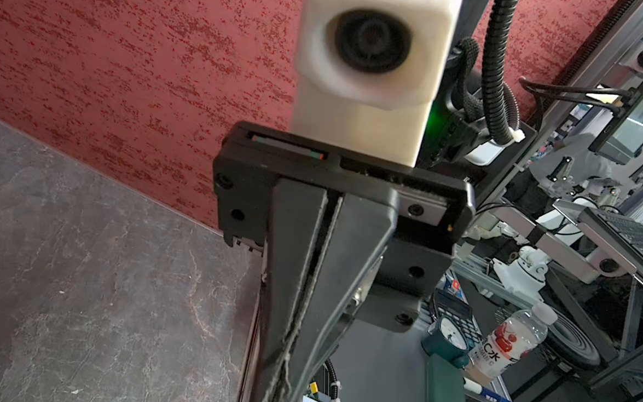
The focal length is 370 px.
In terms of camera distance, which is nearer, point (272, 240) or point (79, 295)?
point (272, 240)

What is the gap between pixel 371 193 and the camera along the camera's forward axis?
0.463 feet

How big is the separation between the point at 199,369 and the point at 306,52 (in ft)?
1.578

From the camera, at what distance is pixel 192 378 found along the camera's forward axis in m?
0.462

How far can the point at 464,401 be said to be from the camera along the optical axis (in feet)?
2.276

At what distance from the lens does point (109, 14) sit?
63.4cm

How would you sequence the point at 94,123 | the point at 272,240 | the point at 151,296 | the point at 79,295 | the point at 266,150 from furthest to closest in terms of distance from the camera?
the point at 94,123
the point at 151,296
the point at 79,295
the point at 266,150
the point at 272,240

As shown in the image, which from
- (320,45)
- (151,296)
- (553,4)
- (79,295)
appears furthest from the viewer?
(553,4)

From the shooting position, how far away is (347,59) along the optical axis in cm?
10.4

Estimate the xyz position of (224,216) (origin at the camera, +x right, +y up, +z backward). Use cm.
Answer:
(-4.5, -0.7, -16.4)

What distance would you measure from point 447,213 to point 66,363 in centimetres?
45.7

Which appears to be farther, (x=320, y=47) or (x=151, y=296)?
(x=151, y=296)

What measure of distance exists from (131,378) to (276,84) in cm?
50.7

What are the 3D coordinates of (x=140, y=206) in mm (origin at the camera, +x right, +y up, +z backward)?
(-348, -9, -668)

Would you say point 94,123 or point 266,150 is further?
point 94,123

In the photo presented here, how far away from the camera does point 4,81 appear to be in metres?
0.678

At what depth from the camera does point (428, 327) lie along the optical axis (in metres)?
0.823

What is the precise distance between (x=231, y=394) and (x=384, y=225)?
1.460 feet

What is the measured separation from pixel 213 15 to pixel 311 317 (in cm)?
64.5

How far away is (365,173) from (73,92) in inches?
29.97

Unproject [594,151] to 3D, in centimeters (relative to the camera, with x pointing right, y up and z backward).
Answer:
(34.5, 5.5, -53.7)

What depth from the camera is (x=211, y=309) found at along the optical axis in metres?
0.571

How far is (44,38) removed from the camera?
648 mm
